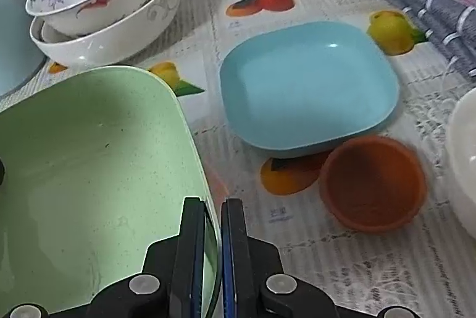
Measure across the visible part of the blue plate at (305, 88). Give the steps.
Actual span ≈ 14.5 cm
Edge pixels: (225, 110), (390, 65)
Apparent span = sqrt((390 - 225)^2 + (110 - 65)^2) = 171 px
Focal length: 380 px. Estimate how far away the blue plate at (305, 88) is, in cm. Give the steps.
Distance from the camera = focal length * actual span / apparent span = 380 * 14.5 / 171 = 32.2 cm
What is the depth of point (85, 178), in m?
0.173
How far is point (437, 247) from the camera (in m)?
0.210
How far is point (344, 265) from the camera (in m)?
0.223
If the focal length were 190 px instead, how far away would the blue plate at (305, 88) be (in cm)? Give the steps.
Distance from the camera = focal length * actual span / apparent span = 190 * 14.5 / 171 = 16.1 cm
